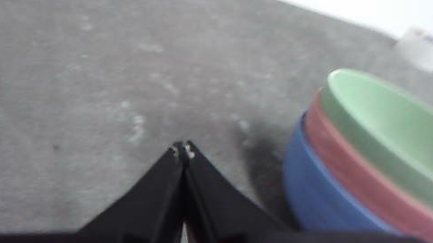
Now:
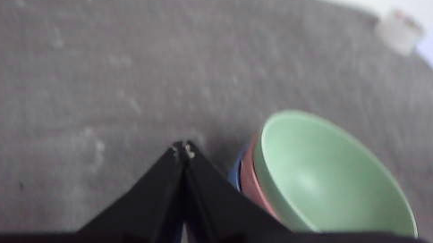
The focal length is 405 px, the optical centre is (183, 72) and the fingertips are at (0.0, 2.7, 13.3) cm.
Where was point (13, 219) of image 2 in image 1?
[50, 180]
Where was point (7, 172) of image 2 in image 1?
[41, 135]
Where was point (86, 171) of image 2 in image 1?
[126, 142]
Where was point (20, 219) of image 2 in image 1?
[57, 180]
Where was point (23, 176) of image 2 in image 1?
[59, 140]
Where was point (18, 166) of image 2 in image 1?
[52, 130]
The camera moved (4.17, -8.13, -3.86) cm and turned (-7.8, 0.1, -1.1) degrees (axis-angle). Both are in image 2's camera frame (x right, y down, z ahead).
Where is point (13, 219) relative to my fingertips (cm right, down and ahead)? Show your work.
Same point in image 1: (50, 180)
Lens distortion: small
Without the rotation = (50, 180) rotated by (7.8, -0.1, 1.1) degrees = (51, 120)
Disparity in y = 120 − 219 = -99 px
Pixels from centre = 120 − 72 = 48 px
Depth = (focal length × move down − pixels from centre × move ahead) ÷ disparity = (405 × (-8.13) − 48 × (-3.86)) ÷ (-99) = (-3292.65 − (-185.28)) ÷ (-99) = -3107.37 ÷ (-99) = 31.4 cm
Right of the camera ≈ -13.0 cm
Down from the camera ≈ 11.2 cm
Offset = (right, down, depth) − fingertips = (-13.0, 11.2, 31.4) − (0.0, 2.7, 13.3) = (-13.0, 8.5, 18.1) cm
Would the fingertips close on that exact spot? no
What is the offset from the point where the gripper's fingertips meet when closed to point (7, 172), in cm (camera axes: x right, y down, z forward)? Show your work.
Same point in image 1: (41, 135)
Lens distortion: small
Without the rotation = (41, 135) rotated by (7.8, -0.1, 1.1) degrees = (41, 77)
Disparity in y = 77 − 172 = -95 px
Pixels from centre = 77 − 72 = 5 px
Depth = (focal length × move down − pixels from centre × move ahead) ÷ disparity = (405 × (-8.13) − 5 × (-3.86)) ÷ (-95) = (-3292.65 − (-19.3)) ÷ (-95) = -3273.35 ÷ (-95) = 34.5 cm
Right of the camera ≈ -14.8 cm
Down from the camera ≈ 8.4 cm
Offset = (right, down, depth) − fingertips = (-14.8, 8.4, 34.5) − (0.0, 2.7, 13.3) = (-14.8, 5.7, 21.2) cm
Would the fingertips close on that exact spot? no
